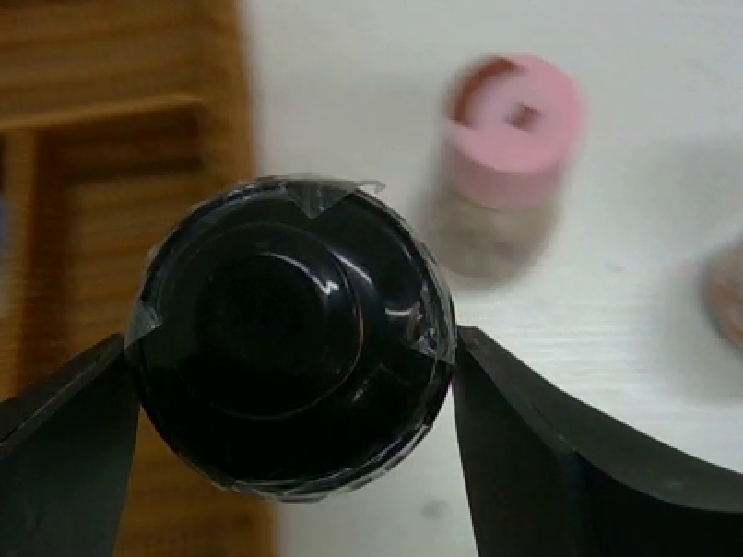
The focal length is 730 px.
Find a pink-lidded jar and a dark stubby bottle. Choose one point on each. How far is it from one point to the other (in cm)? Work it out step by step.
Pink-lidded jar: at (515, 109), depth ≈ 24.4 cm
Dark stubby bottle: at (290, 342), depth ≈ 12.7 cm
Gap across the image ≈ 9.6 cm
Depth gap = 24.4 - 12.7 = 11.7 cm
Total distance = √(gap across the image² + depth gap²) = √(9.6² + 11.7²) = 15.1 cm
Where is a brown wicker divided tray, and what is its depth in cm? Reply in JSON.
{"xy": [61, 32], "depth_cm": 40.0}
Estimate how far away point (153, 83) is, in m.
0.383
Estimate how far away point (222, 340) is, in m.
0.128
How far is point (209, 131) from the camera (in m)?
0.311
